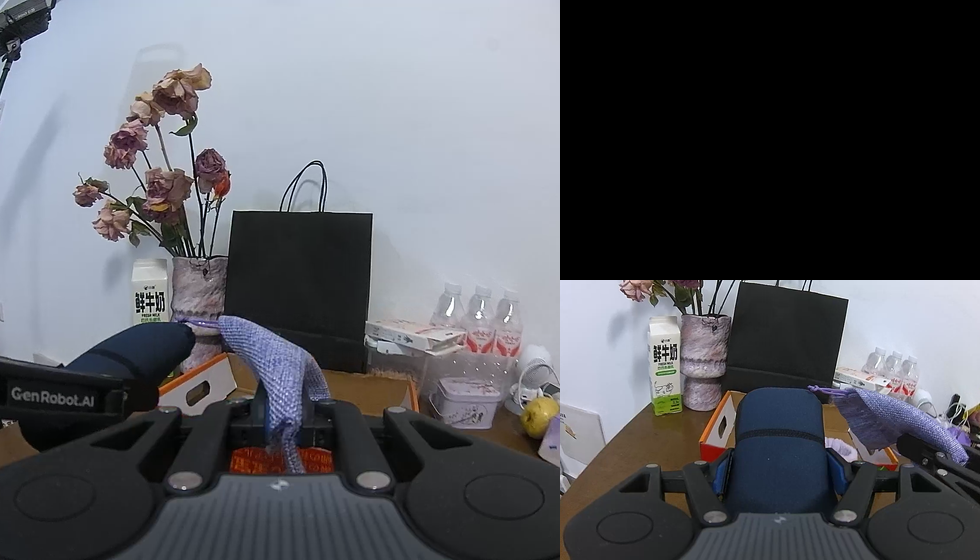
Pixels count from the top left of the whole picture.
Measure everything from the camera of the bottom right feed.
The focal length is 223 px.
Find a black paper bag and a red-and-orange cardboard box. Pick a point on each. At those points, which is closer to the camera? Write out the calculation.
Black paper bag: pixel (788, 339), depth: about 49.0 cm
Red-and-orange cardboard box: pixel (720, 425), depth: about 40.9 cm
Compare the depths: 40.9 < 49.0
Closer to the camera: red-and-orange cardboard box
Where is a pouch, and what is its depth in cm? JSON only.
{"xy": [895, 419], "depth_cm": 16.0}
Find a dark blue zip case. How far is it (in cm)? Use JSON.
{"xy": [781, 446], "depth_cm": 12.9}
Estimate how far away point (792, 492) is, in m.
0.107
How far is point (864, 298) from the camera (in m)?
0.555
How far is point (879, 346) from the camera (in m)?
0.607
